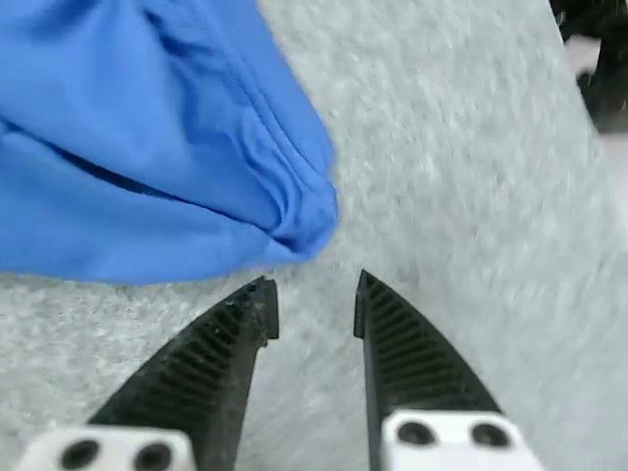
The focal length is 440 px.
Comparing pixel (205,175) with pixel (382,224), the nearer to the camera is pixel (205,175).
The distance between the lens and pixel (250,313) is 0.114 meters.
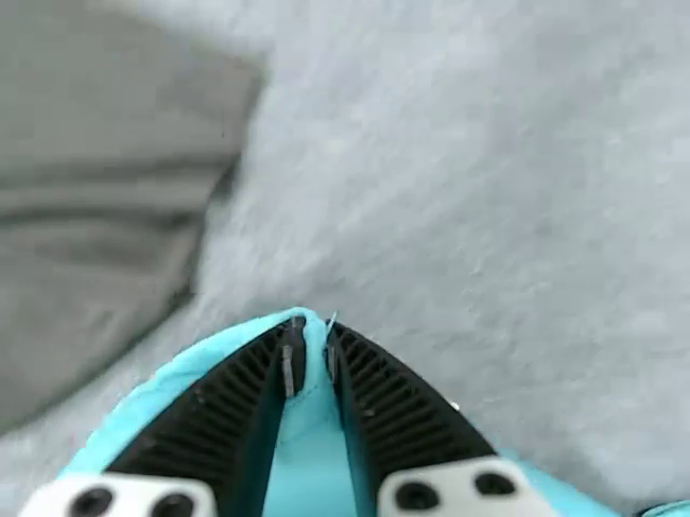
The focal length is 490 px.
Comparing pixel (367,349) with pixel (303,261), the nearer to the camera is pixel (367,349).
The distance between the lens and pixel (459,170) is 0.171 meters.
